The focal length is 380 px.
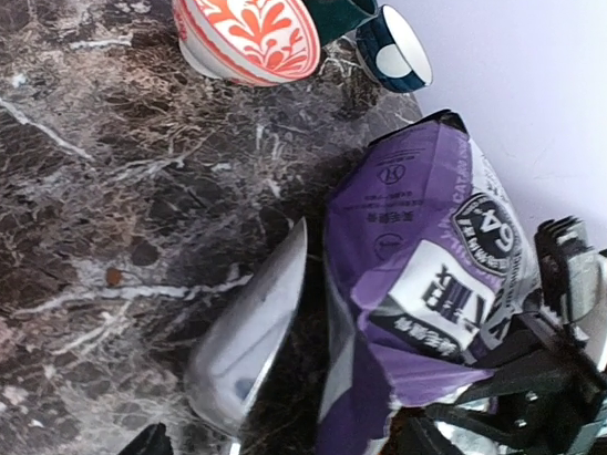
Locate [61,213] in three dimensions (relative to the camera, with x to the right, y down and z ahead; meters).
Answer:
(-0.115, -0.008, 0.156)

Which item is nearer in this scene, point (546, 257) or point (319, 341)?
point (546, 257)

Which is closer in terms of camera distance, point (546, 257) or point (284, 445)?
point (546, 257)

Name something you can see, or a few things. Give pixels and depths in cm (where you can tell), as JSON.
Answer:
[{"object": "stray pellet", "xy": [113, 275], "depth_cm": 16.8}, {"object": "metal scoop", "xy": [250, 327]}]

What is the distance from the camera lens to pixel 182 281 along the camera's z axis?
198 millimetres

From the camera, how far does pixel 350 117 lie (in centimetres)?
38.3

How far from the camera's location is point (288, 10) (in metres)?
0.258

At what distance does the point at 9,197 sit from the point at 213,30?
0.132 meters

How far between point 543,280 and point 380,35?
12.60 inches

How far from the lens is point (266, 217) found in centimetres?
25.8

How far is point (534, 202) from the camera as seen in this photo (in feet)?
1.847

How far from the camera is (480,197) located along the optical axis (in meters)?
0.230

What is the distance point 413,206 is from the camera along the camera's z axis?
231 mm

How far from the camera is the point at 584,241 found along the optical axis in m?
0.160

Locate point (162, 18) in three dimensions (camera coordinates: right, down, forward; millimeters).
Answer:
(-98, -150, 229)

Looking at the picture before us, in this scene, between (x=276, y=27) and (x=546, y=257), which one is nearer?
(x=546, y=257)

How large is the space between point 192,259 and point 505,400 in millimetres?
205

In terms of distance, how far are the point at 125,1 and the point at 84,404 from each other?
0.809 ft
